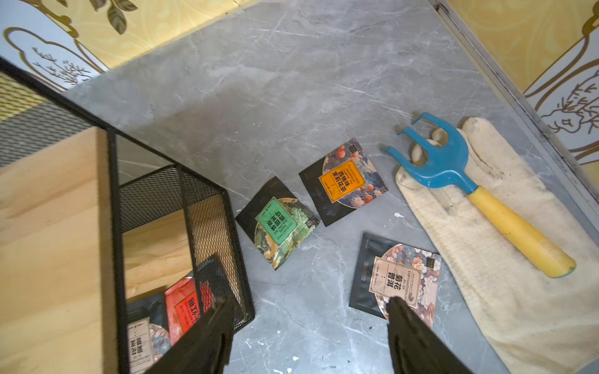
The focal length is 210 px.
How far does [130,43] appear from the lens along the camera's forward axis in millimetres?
404

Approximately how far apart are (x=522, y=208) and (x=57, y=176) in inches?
16.53

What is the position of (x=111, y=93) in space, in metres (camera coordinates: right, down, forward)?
(-0.363, -0.165, 0.391)

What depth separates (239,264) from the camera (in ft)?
0.877

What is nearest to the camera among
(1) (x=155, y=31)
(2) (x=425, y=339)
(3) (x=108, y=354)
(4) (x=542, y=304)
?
(2) (x=425, y=339)

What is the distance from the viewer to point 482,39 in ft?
1.136

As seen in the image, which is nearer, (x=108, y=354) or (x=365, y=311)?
(x=108, y=354)

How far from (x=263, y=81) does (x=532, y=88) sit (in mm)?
404

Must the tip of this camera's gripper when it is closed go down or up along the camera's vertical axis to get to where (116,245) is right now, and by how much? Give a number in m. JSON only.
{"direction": "up", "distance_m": 0.019}

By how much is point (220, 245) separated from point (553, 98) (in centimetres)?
49.0

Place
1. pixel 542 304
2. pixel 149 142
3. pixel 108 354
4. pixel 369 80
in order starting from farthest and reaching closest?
pixel 149 142, pixel 369 80, pixel 542 304, pixel 108 354

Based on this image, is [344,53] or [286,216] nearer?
[286,216]

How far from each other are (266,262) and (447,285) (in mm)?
212

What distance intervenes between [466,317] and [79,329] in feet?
1.049

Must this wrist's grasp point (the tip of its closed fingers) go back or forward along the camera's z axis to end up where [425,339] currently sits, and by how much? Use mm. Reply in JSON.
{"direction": "back", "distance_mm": 27}

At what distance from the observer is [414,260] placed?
0.245 meters

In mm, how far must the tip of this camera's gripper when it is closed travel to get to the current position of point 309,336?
183

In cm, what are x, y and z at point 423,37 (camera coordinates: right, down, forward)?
(18.0, -21.7, 32.3)

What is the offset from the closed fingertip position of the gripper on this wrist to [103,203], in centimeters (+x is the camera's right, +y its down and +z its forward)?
(-12.5, -4.2, 3.3)

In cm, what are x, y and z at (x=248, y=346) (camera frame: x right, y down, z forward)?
(-6.8, 17.4, 24.9)

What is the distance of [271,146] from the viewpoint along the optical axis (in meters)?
0.313

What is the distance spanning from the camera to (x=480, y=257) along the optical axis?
0.234 meters

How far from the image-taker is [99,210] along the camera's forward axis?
4.98 inches

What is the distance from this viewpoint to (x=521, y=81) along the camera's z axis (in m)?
0.316

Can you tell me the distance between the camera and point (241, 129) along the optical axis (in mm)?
328

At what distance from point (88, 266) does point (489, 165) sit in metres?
0.374

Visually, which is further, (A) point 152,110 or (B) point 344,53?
(A) point 152,110
